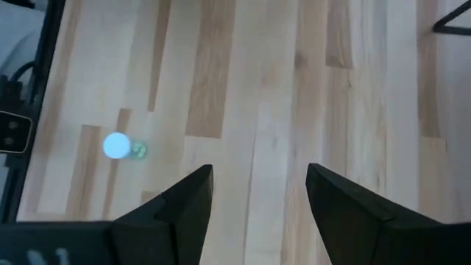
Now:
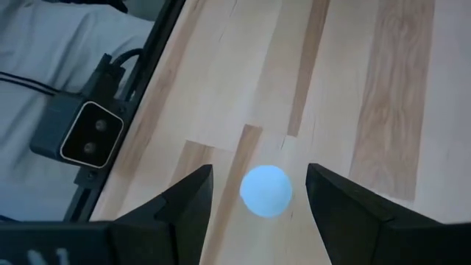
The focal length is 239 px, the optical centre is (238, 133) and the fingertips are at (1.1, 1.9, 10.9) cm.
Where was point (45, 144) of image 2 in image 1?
out of view
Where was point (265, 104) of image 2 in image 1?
[131, 93]
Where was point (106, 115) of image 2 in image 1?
[15, 118]
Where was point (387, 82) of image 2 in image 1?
[206, 70]
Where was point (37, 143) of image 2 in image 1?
out of view
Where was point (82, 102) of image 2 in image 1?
out of view
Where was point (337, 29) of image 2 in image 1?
[176, 34]
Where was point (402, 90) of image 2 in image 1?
[215, 72]
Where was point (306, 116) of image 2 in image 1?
[158, 97]
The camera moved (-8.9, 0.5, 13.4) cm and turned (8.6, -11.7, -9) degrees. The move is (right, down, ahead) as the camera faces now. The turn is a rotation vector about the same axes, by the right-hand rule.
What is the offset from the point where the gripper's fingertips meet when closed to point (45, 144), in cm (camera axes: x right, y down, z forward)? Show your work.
Same point in image 1: out of view, so can't triangulate
Depth ≈ 15.1 cm
Right of the camera ≈ -12.4 cm
Down from the camera ≈ 0.7 cm
Offset = (right, down, depth) - fingertips = (-12.4, 0.7, 15.1) - (1.1, 1.9, 10.9) = (-13.5, -1.2, 4.2) cm
Would the fingertips close on that exact spot? no
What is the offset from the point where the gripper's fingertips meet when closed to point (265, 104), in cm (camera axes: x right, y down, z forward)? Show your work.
Same point in image 1: (131, 93)
Lens distortion: small
Corrected for the turn = (131, 93) rotated by (-8.6, 11.7, 9) degrees = (191, 119)
Parallax in x = 191 - 265 = -74 px
Pixels from centre = 191 - 238 = -47 px
Depth = (focal length * move right - pixels from centre * move ahead) / parallax = (239 * (-8.9) - (-47) * 13.4) / (-74) = (-2127.1 - (-629.8)) / (-74) = -1497.3 / (-74) = 20.2 cm
Right of the camera = (x - centre x) * depth / focal length = (265 - 238) * 20.2 / 239 = 2.3 cm
Down from the camera = (y - centre y) * depth / focal length = (104 - 133) * 20.2 / 239 = -2.5 cm
Offset = (right, down, depth) - fingertips = (2.3, -2.5, 20.2) - (1.1, 1.9, 10.9) = (1.2, -4.4, 9.3) cm
Would the fingertips close on that exact spot? no
